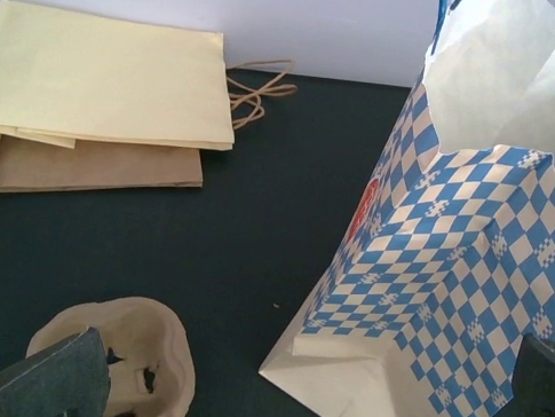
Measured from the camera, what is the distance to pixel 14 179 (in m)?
0.450

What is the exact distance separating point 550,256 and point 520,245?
2.0cm

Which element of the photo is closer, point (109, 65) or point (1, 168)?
point (1, 168)

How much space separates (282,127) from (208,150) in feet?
0.351

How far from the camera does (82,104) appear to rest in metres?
0.501

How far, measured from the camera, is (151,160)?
0.494 meters

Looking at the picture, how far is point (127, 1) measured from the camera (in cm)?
59.1

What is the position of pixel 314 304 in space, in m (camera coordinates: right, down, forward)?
(0.024, 0.063, 0.294)

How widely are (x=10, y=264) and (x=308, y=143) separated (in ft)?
1.138

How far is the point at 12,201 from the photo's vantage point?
44.4 cm

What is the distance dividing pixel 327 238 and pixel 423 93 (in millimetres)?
298

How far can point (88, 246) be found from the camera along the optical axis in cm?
42.8

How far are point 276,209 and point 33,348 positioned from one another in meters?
0.262

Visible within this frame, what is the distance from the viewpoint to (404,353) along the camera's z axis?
31.1 cm

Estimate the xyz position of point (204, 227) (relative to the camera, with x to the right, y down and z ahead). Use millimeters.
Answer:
(-74, 19, 465)

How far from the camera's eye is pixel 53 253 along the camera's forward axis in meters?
0.417

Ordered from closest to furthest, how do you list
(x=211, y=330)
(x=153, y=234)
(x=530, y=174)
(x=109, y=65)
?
(x=530, y=174)
(x=211, y=330)
(x=153, y=234)
(x=109, y=65)

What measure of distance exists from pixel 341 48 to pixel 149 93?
0.305 m

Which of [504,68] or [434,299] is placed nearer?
[434,299]

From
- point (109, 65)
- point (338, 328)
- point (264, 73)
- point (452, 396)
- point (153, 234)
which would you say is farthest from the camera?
point (264, 73)

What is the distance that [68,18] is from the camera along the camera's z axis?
57.5 cm

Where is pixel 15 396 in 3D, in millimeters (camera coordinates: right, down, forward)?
(-40, 29, 70)

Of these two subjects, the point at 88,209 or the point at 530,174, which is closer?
the point at 530,174
